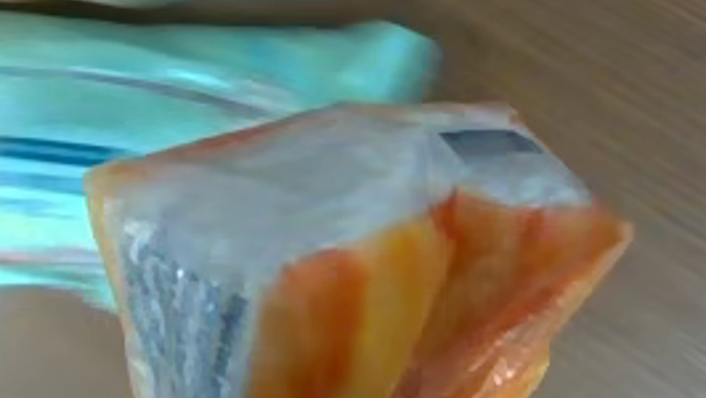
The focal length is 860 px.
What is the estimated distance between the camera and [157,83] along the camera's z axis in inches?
7.11

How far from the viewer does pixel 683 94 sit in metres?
0.18

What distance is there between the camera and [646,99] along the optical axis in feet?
0.61

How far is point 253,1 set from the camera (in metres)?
0.20

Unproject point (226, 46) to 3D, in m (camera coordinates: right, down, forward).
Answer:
(-0.027, -0.033, 0.184)

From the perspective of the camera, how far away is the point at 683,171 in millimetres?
186

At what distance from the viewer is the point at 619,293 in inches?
7.70

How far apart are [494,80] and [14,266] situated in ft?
0.39

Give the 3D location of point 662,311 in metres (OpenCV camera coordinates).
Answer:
(0.066, 0.024, 0.194)

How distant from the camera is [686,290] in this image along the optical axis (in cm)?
19.2

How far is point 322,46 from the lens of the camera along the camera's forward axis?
7.24 inches

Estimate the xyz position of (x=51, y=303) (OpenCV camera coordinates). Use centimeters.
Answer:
(-8.8, 3.1, 24.2)

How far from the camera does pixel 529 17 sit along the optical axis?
0.614 feet
